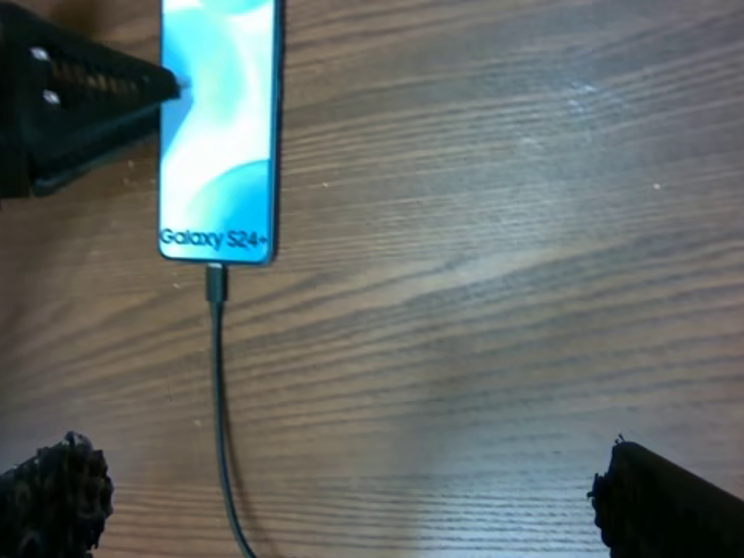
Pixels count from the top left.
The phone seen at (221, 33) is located 259 millimeters from the end effector's fingertips.
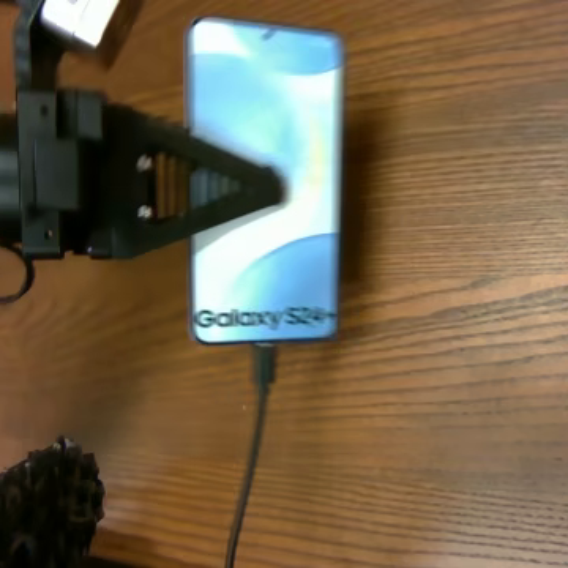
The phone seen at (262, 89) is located 202 millimeters from the end effector's fingertips.
